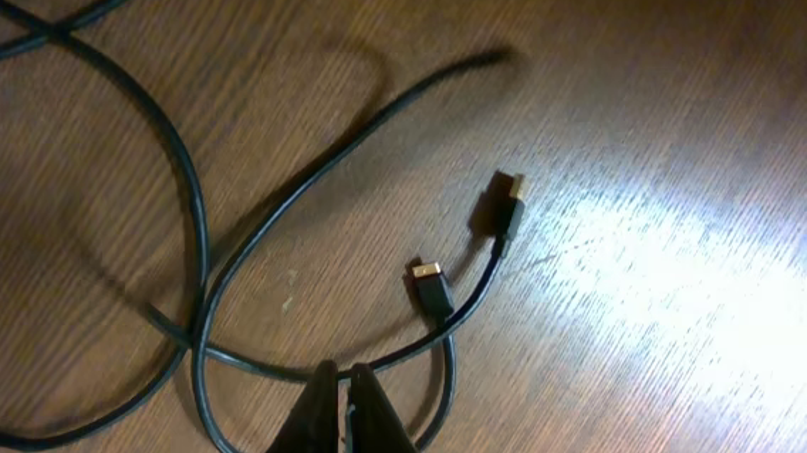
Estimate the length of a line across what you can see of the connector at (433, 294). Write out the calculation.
Real span ≈ 3.0 cm
Endpoints: (426, 265), (440, 323)
Span in pixels = √((440 − 426)² + (323 − 265)²) = 60 px
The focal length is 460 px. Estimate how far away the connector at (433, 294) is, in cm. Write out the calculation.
Distance = focal length × real span / span in pixels = 460 × 3.0 / 60 = 23.0 cm
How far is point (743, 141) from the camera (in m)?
0.240
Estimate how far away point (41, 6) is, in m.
0.202
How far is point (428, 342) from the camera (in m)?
0.225
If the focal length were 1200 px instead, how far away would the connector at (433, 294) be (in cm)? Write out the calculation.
Distance = focal length × real span / span in pixels = 1200 × 3.0 / 60 = 60.0 cm
